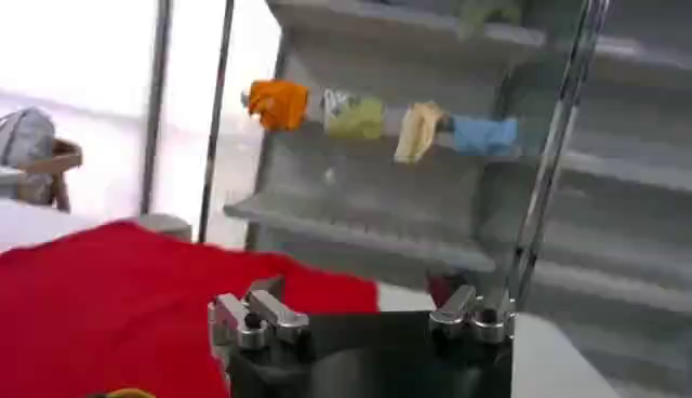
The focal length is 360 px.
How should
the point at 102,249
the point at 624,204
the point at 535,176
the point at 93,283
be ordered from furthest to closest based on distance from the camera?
the point at 624,204 > the point at 535,176 > the point at 102,249 > the point at 93,283

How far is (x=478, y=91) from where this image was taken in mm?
1424

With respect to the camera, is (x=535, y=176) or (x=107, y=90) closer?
(x=535, y=176)

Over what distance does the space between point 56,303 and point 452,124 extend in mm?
1037

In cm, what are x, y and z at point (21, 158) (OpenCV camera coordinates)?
(-127.0, -18.2, 136.7)

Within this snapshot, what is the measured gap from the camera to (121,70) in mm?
1852

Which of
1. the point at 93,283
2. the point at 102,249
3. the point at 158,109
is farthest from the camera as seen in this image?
the point at 158,109

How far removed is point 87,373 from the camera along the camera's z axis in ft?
0.962

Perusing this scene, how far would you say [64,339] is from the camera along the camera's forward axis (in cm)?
32.6

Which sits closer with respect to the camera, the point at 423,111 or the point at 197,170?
the point at 423,111

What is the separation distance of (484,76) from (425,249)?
764mm

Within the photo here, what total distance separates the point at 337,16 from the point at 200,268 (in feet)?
3.293

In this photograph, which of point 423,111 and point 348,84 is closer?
point 423,111

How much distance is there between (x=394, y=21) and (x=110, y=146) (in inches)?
66.37

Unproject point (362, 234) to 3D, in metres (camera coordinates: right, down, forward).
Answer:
(0.039, 0.089, 1.132)

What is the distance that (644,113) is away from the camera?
114.2cm

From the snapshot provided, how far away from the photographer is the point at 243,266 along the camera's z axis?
0.554 metres

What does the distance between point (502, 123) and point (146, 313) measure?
1038 mm

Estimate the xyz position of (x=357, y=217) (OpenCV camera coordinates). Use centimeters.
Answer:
(2.5, 4.3, 128.4)

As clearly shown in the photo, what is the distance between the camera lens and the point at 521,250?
1031mm

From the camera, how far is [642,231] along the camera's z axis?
4.206 feet

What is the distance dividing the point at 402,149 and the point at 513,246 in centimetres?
46.1

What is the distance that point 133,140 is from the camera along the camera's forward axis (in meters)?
1.909
